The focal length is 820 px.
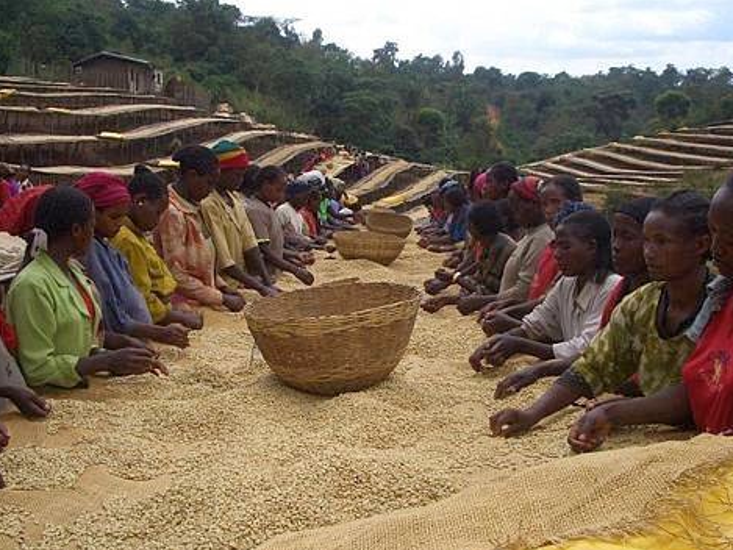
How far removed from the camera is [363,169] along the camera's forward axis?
2319 cm

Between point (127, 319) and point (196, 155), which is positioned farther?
point (196, 155)

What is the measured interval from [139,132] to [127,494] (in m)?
13.5

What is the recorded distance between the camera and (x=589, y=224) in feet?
13.6

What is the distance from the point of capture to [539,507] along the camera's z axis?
1676 millimetres

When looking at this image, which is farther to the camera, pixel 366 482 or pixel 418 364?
pixel 418 364

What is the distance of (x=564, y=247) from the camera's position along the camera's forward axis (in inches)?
163

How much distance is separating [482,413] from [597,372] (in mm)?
669

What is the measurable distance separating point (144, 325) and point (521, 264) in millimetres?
2657

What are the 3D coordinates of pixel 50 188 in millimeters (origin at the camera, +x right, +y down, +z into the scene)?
(-1542, -423, 4022)

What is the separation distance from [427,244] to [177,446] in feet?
27.4

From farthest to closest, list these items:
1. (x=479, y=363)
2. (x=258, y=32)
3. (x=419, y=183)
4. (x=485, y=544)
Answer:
(x=258, y=32), (x=419, y=183), (x=479, y=363), (x=485, y=544)

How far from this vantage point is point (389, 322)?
3.89 meters

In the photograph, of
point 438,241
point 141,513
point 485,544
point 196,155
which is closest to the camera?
point 485,544

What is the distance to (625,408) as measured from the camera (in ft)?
9.05

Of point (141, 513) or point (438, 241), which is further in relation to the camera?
point (438, 241)

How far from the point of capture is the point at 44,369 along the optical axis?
377 cm

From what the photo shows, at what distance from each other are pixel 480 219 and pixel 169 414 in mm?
3501

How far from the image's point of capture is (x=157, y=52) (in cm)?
3556

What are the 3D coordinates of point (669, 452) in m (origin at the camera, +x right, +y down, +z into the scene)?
(0.69, 0.40, 1.85)

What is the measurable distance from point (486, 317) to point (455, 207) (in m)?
6.21

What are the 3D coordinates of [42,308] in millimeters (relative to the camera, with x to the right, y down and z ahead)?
(-1480, 154, 3749)

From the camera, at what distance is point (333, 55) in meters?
63.6
